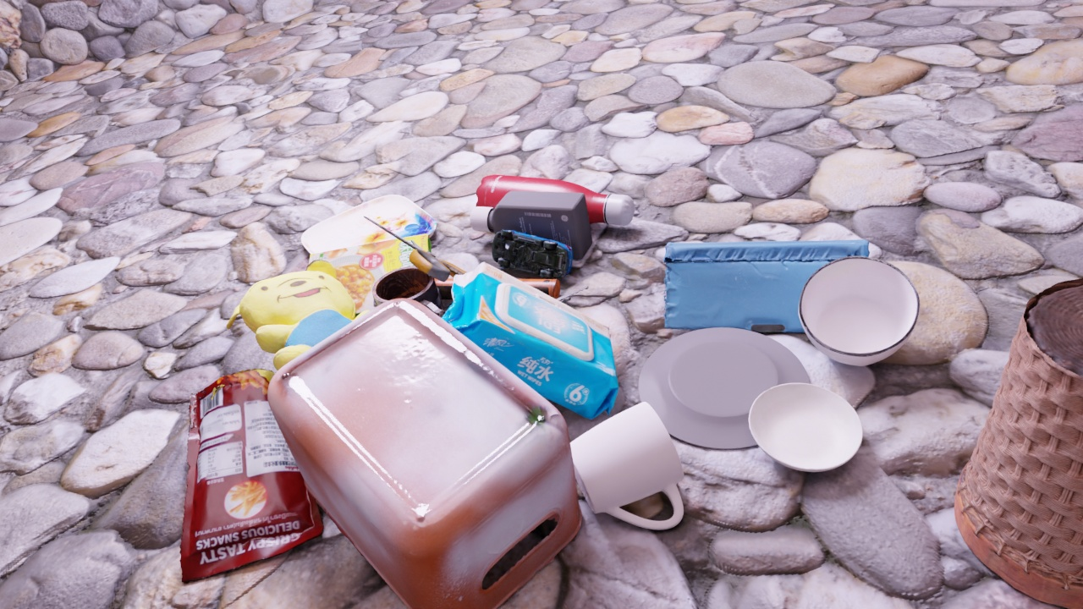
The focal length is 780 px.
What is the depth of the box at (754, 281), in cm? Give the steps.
Edge pixels: (664, 261), (868, 256)
True size across the line of sight ~ 24.5 cm
Size in pixels = sqrt((868 - 664)**2 + (261 - 256)**2) = 204 px
Distance = focal length * true size / size in pixels = 780 * 24.5 / 204 = 93.7 cm
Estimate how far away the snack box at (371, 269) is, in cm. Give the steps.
Edge pixels: (307, 269), (429, 246)
True size across the line of sight ~ 16.4 cm
Size in pixels = sqrt((429 - 307)**2 + (269 - 246)**2) = 124 px
Distance = focal length * true size / size in pixels = 780 * 16.4 / 124 = 103.2 cm
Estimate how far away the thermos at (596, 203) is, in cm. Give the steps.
Edge pixels: (478, 187), (634, 210)
True size across the line of sight ~ 23.2 cm
Size in pixels = sqrt((634 - 478)**2 + (210 - 187)**2) = 158 px
Distance = focal length * true size / size in pixels = 780 * 23.2 / 158 = 114.5 cm
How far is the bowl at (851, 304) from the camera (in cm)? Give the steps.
Edge pixels: (798, 309), (919, 309)
True size across the line of sight ~ 12.8 cm
Size in pixels = 919 - 798 = 121 px
Distance = focal length * true size / size in pixels = 780 * 12.8 / 121 = 82.5 cm
